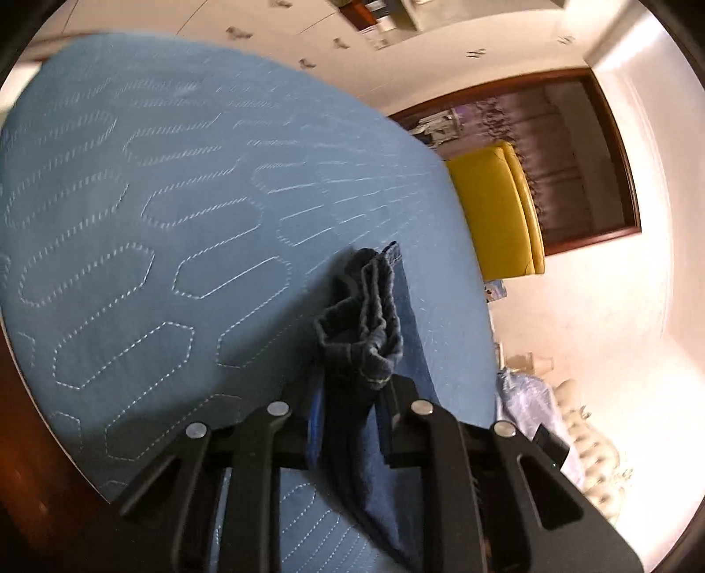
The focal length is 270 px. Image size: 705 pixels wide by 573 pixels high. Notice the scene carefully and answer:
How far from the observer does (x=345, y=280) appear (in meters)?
0.207

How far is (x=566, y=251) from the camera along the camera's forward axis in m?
1.837

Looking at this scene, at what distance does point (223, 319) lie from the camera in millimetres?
117

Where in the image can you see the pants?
(365, 317)

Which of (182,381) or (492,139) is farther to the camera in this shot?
(492,139)

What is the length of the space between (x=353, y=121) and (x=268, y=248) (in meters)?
0.275

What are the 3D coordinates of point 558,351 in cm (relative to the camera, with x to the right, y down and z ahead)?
(213.4, 63.4, 211.7)

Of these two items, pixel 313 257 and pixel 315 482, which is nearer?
pixel 315 482

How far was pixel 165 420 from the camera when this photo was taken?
0.079m

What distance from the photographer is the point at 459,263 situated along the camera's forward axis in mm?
827

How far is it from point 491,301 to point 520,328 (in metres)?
0.436

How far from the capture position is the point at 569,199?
8.456 ft

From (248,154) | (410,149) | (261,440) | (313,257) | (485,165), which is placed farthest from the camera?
(485,165)

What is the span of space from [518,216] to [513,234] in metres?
0.120

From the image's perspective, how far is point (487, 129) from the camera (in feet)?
9.244

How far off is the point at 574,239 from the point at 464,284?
1.916 meters

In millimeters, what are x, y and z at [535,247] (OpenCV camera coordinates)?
(1133, -259, 1371)

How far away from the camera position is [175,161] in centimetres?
10.3
